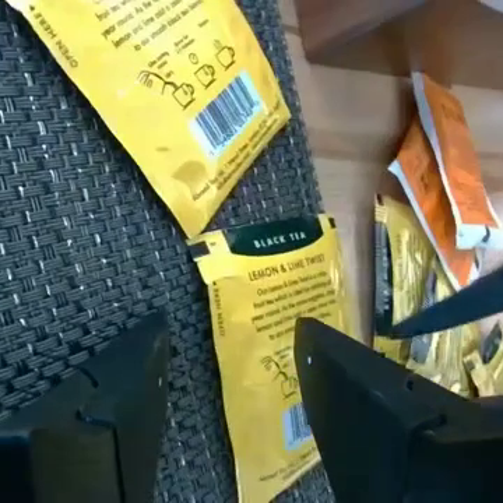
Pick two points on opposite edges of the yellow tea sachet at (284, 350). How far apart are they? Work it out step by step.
Physical span ≈ 7.5 cm
Endpoints: (261, 224), (307, 472)
Span in pixels = √((307 - 261)² + (472 - 224)²) = 252 px
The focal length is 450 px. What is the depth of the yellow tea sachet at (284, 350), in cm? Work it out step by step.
Distance from the camera = focal length × physical span / span in pixels = 450 × 7.5 / 252 = 13.4 cm
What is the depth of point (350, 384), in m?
0.077
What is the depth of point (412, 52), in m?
0.179
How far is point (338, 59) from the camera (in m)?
0.165
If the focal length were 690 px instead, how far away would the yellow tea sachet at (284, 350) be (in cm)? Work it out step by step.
Distance from the camera = focal length × physical span / span in pixels = 690 × 7.5 / 252 = 20.5 cm
